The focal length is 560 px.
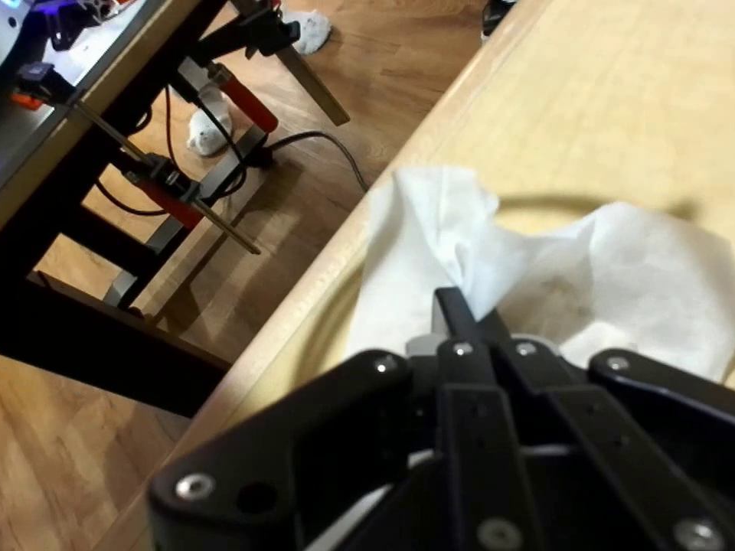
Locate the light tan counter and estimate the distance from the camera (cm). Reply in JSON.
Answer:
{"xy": [645, 99], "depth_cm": 18.7}

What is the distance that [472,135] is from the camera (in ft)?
0.708

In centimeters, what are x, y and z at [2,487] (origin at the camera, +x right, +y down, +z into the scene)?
(-96.3, 55.9, 147.9)

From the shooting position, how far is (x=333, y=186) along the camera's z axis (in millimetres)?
1389

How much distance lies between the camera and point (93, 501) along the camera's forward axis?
50.93 inches

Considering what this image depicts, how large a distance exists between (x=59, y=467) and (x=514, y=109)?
5.094ft

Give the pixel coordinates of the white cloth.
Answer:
[668,283]

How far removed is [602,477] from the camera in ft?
0.274

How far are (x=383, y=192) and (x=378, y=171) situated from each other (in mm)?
1181

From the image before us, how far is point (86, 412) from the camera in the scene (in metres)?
1.449

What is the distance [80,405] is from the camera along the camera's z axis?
1.476 metres

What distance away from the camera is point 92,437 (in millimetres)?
1397

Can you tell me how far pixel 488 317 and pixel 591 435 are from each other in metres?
0.059

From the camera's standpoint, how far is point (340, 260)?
0.219 m

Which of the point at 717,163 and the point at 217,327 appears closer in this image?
the point at 717,163

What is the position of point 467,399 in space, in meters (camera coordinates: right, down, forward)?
(0.018, 0.022, 0.102)

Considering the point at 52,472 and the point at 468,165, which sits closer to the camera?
the point at 468,165

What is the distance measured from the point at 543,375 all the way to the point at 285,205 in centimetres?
136.4

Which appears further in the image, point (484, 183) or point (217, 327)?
point (217, 327)
